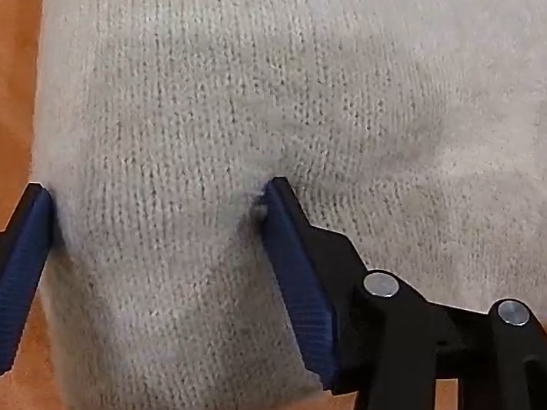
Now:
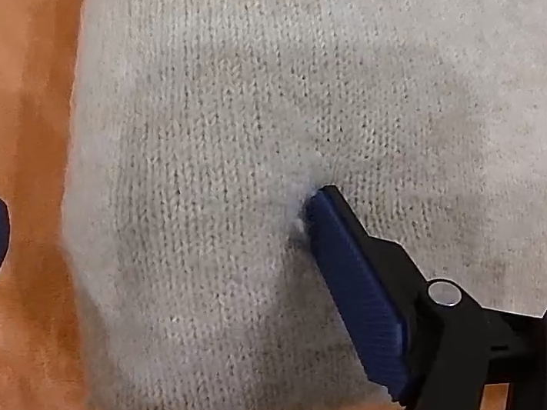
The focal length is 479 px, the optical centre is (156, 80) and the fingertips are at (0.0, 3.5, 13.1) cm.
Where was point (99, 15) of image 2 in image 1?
[66, 11]
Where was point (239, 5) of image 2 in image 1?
out of view
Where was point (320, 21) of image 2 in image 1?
[296, 8]
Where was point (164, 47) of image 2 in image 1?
[135, 41]
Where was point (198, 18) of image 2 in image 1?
[170, 12]
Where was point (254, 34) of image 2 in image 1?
[227, 26]
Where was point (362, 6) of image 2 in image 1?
out of view
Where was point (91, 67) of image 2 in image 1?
[59, 65]
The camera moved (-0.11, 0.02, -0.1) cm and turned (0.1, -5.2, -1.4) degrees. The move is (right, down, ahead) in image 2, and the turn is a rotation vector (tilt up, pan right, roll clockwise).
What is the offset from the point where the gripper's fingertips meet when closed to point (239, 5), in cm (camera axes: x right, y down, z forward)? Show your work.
Same point in image 1: out of view, so can't triangulate
Estimated depth: about 14.1 cm
Right of the camera = (x - centre x) * depth / focal length = (239 - 156) * 14.1 / 479 = 2.4 cm
Down from the camera = (y - centre y) * depth / focal length = (5 - 80) * 14.1 / 479 = -2.2 cm
From the fingertips = (right, down, depth) - fingertips = (2.4, -2.2, 14.1) - (0.0, 3.5, 13.1) = (2.4, -5.7, 1.0) cm
Between the fingers? no
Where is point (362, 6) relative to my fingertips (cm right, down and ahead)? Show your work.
Same point in image 1: out of view, so can't triangulate
Estimated depth: about 13.9 cm
Right of the camera: about 6.5 cm
Down from the camera: about -2.3 cm
From the fingertips = (right, down, depth) - fingertips = (6.5, -2.3, 13.9) - (0.0, 3.5, 13.1) = (6.5, -5.8, 0.8) cm
Between the fingers? no
